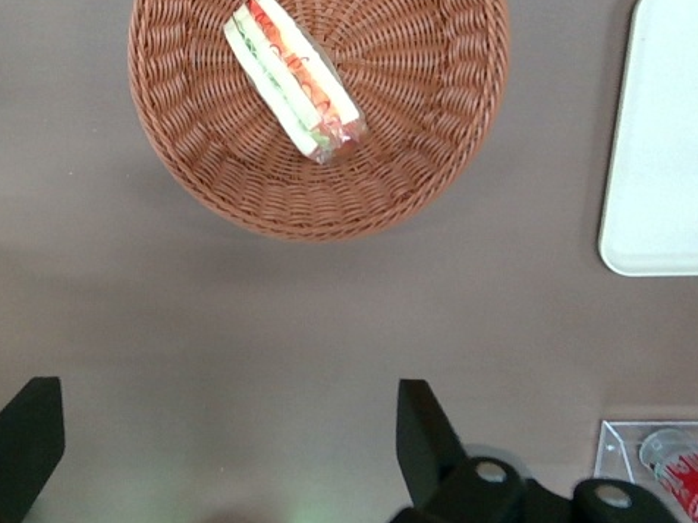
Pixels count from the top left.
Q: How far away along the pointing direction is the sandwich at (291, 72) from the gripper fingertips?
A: 26.5 cm
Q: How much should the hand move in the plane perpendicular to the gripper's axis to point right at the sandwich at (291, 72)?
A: right 2.4 cm, then up 10.5 cm
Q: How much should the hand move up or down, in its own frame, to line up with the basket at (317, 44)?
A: up 12.6 cm
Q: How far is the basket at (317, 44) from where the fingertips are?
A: 30.9 cm
